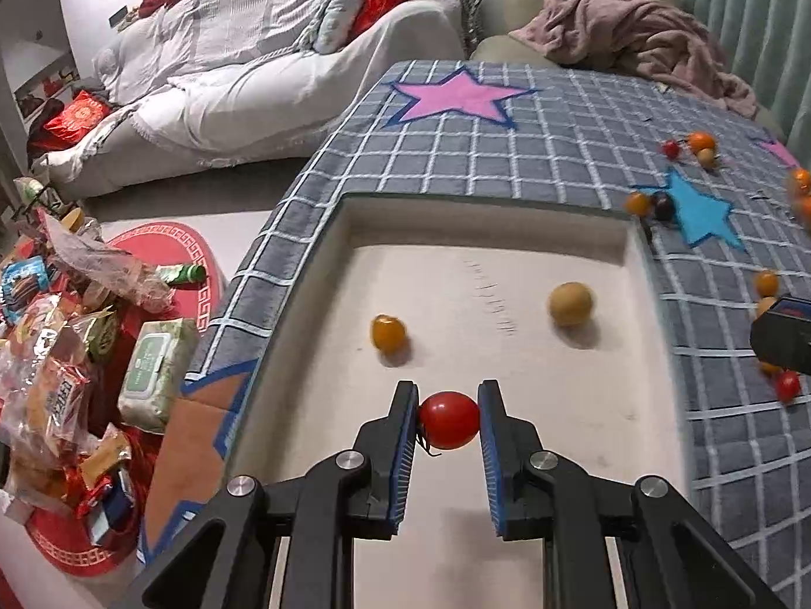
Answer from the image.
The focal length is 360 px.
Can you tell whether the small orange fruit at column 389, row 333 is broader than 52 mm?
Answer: no
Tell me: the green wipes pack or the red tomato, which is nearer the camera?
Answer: red tomato
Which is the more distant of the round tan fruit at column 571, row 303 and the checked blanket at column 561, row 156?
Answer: checked blanket
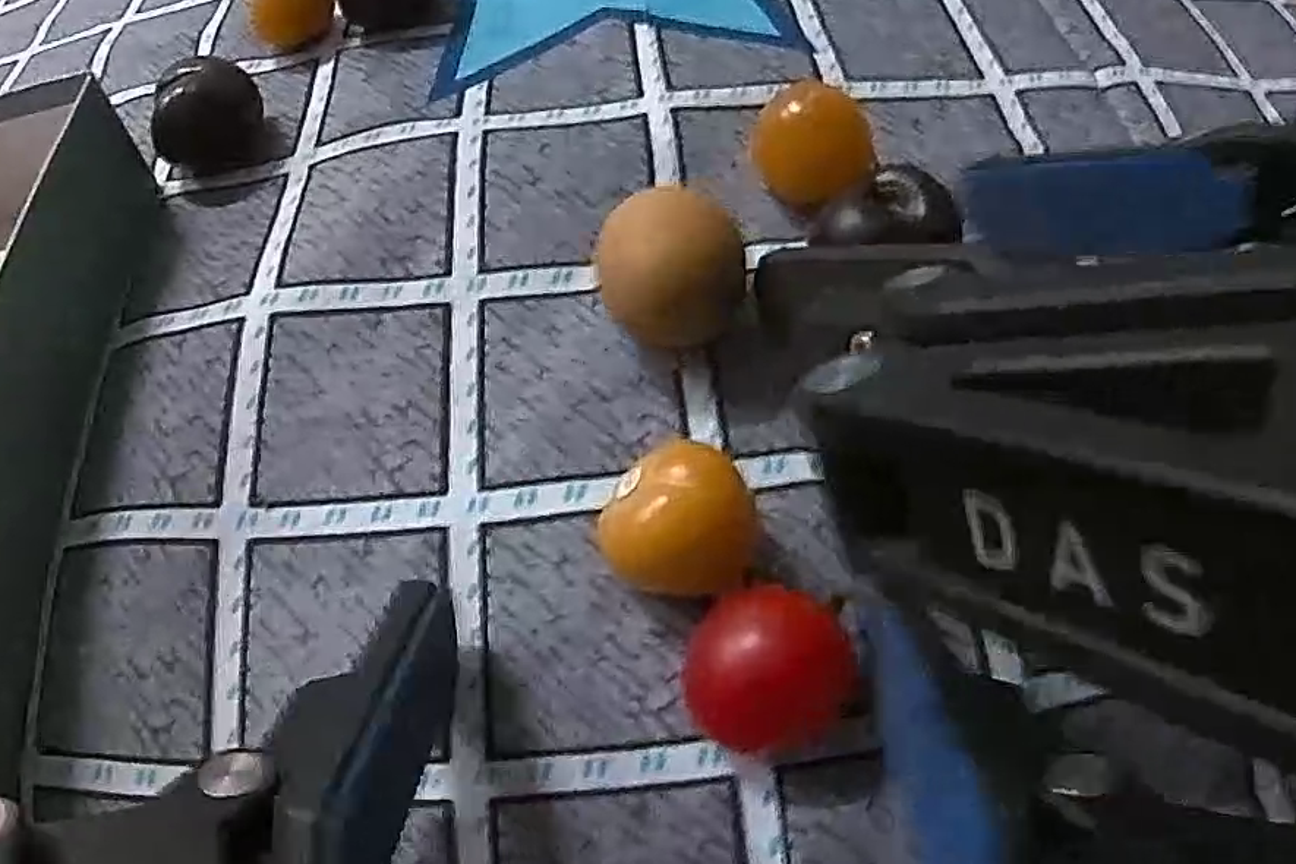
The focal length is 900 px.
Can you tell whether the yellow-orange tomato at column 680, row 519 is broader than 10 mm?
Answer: yes
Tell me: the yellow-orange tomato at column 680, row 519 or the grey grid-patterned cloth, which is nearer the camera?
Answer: yellow-orange tomato
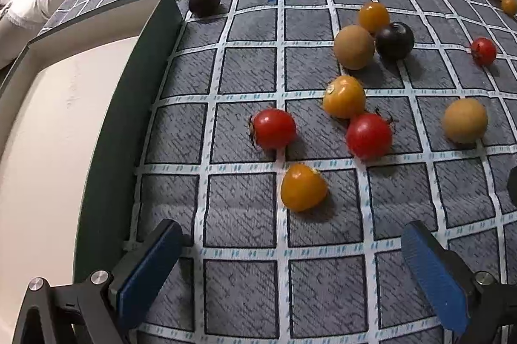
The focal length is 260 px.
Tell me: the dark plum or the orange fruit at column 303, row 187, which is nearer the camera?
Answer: orange fruit
